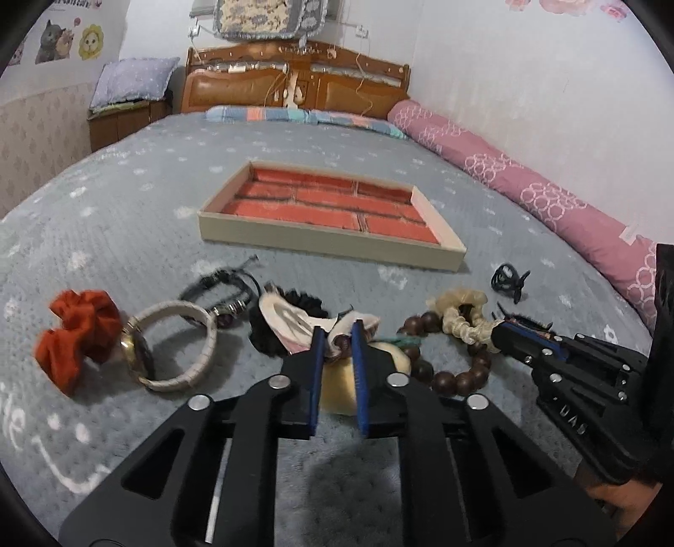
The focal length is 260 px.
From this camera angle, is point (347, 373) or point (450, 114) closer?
point (347, 373)

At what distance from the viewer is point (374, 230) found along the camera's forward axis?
36.3cm

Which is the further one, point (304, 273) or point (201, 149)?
point (201, 149)

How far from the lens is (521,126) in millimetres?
859

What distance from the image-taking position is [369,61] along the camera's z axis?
1583 millimetres

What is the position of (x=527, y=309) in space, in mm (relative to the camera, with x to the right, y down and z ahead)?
(252, 54, 273)

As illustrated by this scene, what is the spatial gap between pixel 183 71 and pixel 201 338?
2.167 meters

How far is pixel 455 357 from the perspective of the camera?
201 millimetres

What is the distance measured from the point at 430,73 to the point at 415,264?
1941 mm

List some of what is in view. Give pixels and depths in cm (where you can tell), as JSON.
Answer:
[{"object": "orange-red fabric scrunchie", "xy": [76, 333]}, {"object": "grey quilted bedspread", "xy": [127, 219], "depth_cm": 27.9}, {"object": "white-strapped wristwatch", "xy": [177, 345], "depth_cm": 16.5}]

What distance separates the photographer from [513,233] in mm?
491

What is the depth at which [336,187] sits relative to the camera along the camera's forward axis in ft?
1.561

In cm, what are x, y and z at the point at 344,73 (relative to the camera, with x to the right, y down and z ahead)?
(6.4, -152.0, 160.8)

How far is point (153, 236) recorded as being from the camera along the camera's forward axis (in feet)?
0.863

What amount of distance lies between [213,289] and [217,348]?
0.068 metres

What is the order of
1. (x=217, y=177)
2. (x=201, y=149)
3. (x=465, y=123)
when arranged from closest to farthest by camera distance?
(x=217, y=177) < (x=201, y=149) < (x=465, y=123)

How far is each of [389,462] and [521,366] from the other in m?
0.167

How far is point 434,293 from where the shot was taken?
0.275 meters
